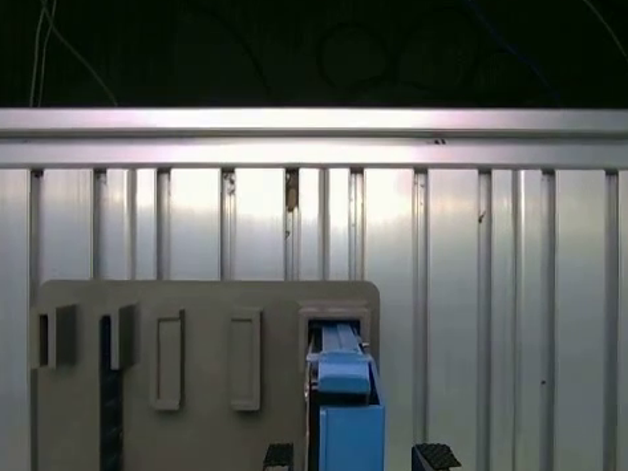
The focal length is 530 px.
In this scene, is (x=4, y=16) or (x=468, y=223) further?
(x=4, y=16)

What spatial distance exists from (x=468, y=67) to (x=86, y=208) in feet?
3.380

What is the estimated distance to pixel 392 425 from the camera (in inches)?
12.63

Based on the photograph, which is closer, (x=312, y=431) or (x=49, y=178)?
(x=312, y=431)

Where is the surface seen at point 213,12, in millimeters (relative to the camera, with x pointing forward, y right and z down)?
(1194, -223, -494)

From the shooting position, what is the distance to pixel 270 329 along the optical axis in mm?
314

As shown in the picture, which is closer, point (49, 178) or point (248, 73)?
point (49, 178)

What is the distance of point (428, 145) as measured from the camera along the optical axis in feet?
1.080

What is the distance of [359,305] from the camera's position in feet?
1.027

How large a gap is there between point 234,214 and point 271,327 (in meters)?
0.074

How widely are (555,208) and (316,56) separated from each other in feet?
3.102

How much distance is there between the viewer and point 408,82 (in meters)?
1.173

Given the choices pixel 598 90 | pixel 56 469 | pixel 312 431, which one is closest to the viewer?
pixel 312 431

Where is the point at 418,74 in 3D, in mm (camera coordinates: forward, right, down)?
(1173, 231, -353)

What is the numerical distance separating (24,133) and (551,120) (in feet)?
1.076

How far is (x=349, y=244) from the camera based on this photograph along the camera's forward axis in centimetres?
32.8

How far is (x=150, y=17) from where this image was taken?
3.937 feet

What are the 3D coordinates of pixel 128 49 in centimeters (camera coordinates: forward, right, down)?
(120.1, -41.5, -41.5)

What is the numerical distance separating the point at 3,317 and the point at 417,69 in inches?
40.61

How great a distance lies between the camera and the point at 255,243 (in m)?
0.328

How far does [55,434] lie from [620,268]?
36.5cm

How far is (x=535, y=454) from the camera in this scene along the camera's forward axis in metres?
0.319

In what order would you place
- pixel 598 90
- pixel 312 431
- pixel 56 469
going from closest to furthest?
pixel 312 431 → pixel 56 469 → pixel 598 90
